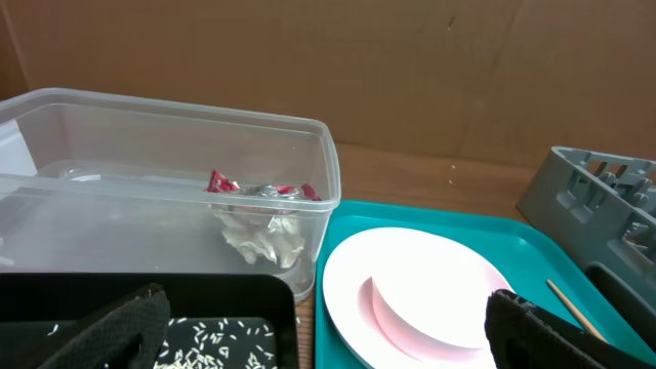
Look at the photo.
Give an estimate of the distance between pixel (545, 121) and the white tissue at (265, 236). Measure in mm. 596
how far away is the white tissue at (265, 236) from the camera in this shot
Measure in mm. 276
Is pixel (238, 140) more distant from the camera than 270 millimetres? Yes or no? yes
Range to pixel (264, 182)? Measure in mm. 438
